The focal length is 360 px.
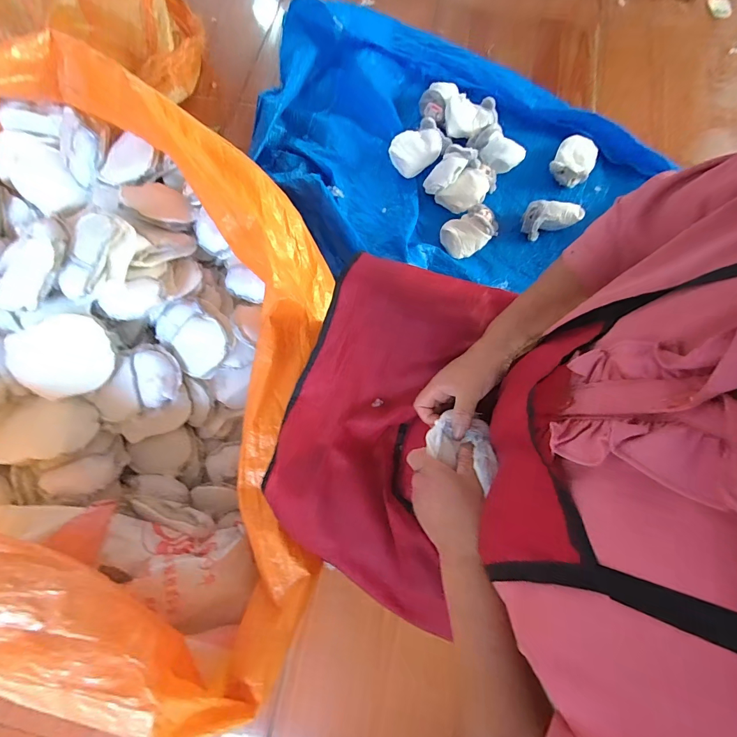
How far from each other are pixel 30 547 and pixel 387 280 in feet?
2.029

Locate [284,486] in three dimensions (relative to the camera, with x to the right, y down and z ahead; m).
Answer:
(-0.125, 0.177, 0.549)

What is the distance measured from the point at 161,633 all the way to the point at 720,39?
224.7 cm

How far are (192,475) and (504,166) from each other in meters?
1.219

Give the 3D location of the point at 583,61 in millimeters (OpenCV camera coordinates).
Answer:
(859, -1228, 1404)

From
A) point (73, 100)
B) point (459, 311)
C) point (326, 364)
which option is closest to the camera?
point (459, 311)

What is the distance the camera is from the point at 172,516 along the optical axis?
71.4cm

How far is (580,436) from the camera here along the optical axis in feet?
0.720

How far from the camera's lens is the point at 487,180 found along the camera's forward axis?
1.072 meters

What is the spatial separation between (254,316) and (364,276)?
356 mm

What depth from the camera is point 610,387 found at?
21.7cm

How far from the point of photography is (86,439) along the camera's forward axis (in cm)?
70.0

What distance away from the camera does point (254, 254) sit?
0.703 m

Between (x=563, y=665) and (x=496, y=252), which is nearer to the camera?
(x=563, y=665)

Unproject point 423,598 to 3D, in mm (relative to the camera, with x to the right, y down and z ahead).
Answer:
(69, 284, 448)

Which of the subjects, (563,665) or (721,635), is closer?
(721,635)

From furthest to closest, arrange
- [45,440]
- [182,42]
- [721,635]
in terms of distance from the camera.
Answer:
[182,42]
[45,440]
[721,635]

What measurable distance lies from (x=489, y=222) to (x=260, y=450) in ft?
2.827

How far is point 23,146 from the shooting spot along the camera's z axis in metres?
0.903

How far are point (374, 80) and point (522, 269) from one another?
0.781m

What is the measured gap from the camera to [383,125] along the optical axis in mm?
1138

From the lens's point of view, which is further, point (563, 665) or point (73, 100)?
point (73, 100)

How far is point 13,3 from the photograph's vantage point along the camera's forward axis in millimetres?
1112
